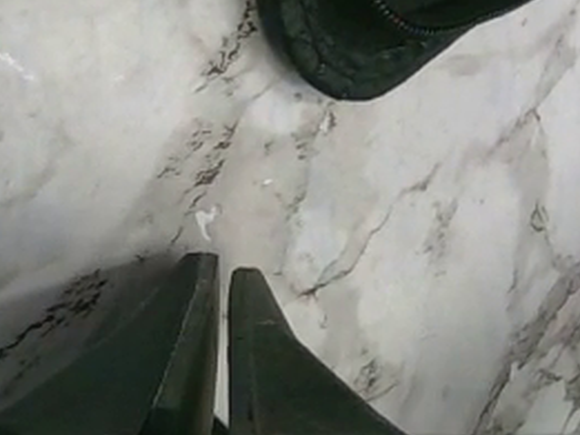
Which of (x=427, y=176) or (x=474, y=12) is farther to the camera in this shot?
(x=427, y=176)

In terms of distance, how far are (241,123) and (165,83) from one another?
0.020 metres

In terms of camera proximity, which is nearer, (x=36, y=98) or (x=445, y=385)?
(x=36, y=98)

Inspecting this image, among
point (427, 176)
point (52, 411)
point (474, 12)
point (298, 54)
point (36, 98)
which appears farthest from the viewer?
point (427, 176)

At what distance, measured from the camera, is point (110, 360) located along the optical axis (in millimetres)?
98

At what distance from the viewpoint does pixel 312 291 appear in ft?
0.598

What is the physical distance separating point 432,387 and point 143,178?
130 millimetres

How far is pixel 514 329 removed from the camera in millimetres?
275

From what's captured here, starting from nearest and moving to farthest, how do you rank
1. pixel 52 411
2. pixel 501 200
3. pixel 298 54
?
pixel 52 411
pixel 298 54
pixel 501 200

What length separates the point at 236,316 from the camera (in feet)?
0.384

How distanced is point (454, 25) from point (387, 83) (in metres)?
0.016

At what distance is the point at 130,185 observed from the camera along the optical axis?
13.5 cm

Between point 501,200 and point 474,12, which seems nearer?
point 474,12

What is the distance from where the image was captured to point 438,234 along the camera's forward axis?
8.63 inches

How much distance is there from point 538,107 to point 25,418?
0.650 feet

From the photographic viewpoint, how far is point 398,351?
218 millimetres

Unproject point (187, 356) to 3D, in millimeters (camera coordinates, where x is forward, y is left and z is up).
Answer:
(104, 12, -16)

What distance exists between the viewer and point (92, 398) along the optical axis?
3.43 inches

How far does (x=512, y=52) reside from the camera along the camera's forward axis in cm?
22.6

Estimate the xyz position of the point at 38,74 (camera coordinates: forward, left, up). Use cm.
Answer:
(11.7, 3.4, 2.0)

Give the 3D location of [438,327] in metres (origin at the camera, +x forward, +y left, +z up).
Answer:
(0.233, -0.039, -0.029)

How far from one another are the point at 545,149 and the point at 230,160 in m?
0.138

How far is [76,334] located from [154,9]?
5.1 centimetres
